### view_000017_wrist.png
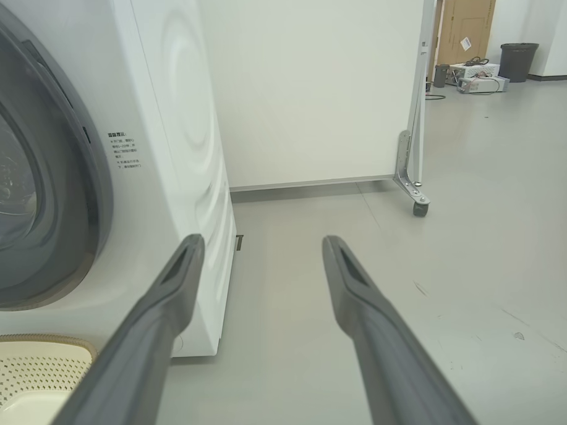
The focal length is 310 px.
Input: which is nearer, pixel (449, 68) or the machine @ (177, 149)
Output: machine @ (177, 149)
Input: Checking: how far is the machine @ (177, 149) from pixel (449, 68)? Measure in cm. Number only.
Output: 312.4
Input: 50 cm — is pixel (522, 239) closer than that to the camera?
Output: no
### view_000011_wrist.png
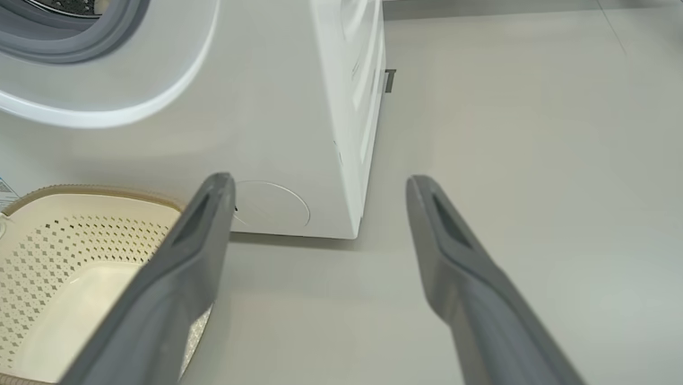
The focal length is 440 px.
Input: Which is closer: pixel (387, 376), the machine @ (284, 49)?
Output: machine @ (284, 49)
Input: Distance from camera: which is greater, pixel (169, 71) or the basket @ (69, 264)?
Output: basket @ (69, 264)
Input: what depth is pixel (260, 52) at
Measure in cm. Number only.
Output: 39.0
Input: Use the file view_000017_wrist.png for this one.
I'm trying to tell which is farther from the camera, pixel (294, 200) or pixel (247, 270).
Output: pixel (294, 200)
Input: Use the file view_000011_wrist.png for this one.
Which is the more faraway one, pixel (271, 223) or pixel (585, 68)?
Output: pixel (585, 68)
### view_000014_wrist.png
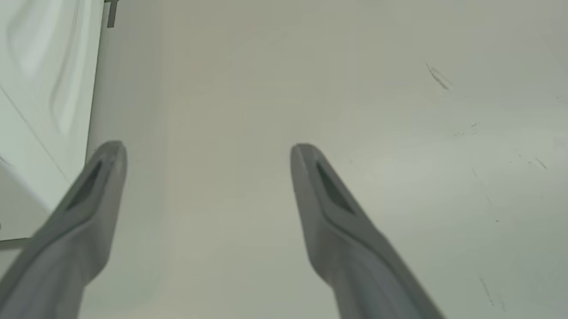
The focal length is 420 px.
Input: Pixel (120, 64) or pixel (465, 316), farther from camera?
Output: pixel (120, 64)
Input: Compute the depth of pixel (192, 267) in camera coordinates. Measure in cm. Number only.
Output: 44.1
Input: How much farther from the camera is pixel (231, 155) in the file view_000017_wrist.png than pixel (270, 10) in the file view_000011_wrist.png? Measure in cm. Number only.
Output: 66.6
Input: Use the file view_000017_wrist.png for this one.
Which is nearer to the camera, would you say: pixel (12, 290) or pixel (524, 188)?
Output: pixel (12, 290)
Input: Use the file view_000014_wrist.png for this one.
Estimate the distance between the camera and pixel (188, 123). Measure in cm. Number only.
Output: 53.8
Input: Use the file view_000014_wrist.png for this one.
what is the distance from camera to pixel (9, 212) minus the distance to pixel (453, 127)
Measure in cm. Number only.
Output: -20.5
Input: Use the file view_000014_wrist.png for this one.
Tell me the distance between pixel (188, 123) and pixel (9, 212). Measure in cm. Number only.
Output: 24.5
